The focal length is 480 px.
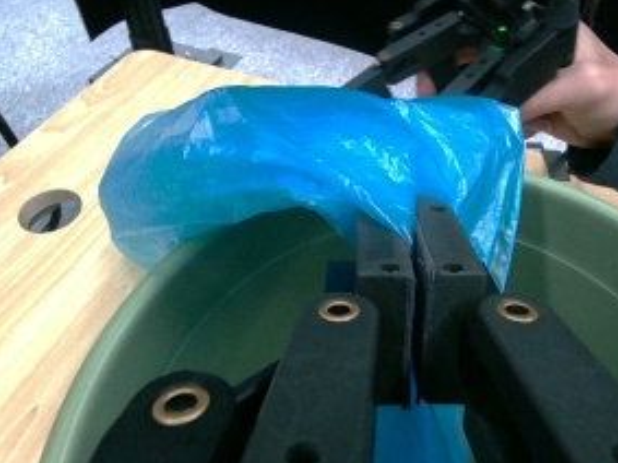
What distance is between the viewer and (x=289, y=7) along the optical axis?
4.642 feet

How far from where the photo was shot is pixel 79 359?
1.134ft

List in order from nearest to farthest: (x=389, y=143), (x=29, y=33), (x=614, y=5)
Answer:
(x=389, y=143) < (x=614, y=5) < (x=29, y=33)

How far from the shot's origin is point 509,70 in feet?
0.71

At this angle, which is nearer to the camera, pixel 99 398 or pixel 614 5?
pixel 99 398

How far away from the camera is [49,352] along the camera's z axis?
0.35 meters

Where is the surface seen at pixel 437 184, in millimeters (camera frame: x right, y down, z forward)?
(34, -12, 120)

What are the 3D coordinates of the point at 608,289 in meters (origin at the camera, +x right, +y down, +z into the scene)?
(0.120, 0.023, 0.180)

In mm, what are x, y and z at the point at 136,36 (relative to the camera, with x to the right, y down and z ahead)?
(-511, -585, 1456)

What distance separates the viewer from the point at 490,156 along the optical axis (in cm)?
13.3

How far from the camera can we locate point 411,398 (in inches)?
3.34

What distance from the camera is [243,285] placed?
0.608 feet

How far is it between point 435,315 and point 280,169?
0.187 feet

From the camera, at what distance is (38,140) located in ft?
1.59

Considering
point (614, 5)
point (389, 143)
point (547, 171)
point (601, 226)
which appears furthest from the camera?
point (614, 5)

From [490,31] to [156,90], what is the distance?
1.318ft

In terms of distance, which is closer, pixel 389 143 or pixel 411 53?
pixel 389 143

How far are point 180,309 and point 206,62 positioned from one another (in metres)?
1.57

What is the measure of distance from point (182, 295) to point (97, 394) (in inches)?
1.57

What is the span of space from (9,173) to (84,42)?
145.9cm

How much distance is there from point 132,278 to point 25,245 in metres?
0.10

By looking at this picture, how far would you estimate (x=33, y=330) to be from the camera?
360mm

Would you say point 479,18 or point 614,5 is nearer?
point 479,18
